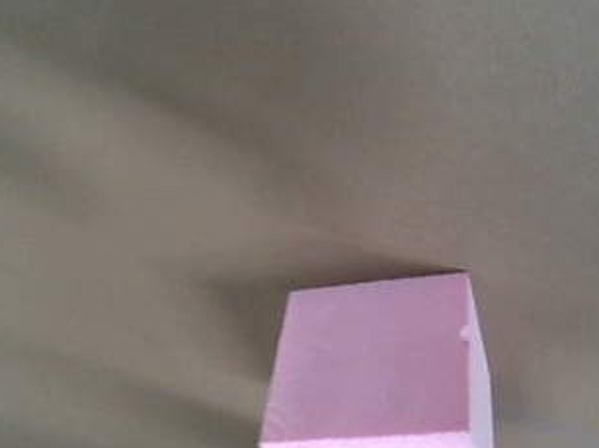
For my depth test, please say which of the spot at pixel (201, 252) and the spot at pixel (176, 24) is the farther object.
spot at pixel (201, 252)
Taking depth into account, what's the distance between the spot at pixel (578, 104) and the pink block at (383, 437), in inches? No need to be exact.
4
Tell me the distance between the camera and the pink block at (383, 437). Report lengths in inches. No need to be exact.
8
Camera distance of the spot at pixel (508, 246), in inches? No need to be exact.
9
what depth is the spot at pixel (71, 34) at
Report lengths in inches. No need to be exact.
8
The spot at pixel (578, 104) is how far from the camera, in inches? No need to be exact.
8
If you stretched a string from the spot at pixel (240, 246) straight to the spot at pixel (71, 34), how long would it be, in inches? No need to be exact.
3
